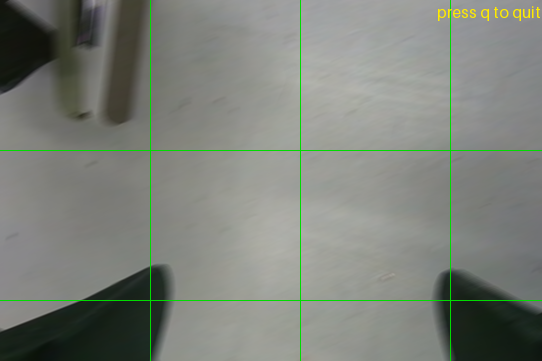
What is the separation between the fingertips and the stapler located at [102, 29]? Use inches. 8.1 inches in a straight line.
